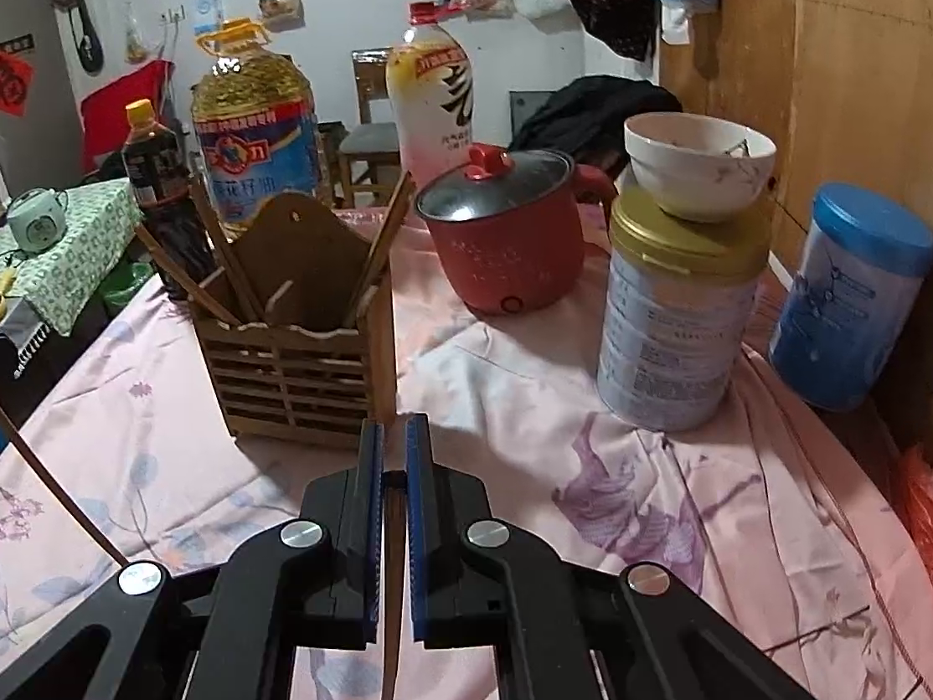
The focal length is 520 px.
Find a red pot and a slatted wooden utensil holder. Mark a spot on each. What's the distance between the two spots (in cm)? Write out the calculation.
Red pot: pixel (504, 221), depth ≈ 45.1 cm
Slatted wooden utensil holder: pixel (300, 376), depth ≈ 37.8 cm
Offset in the image plane ≈ 21.1 cm
Depth offset = 45.1 - 37.8 = 7.3 cm
Distance = √(offset in the image plane² + depth offset²) = √(21.1² + 7.3²) = 22.3 cm
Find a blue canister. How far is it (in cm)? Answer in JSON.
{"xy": [839, 305], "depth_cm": 30.5}
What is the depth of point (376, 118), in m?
2.58
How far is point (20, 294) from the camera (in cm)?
135.5
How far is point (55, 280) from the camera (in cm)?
148.7
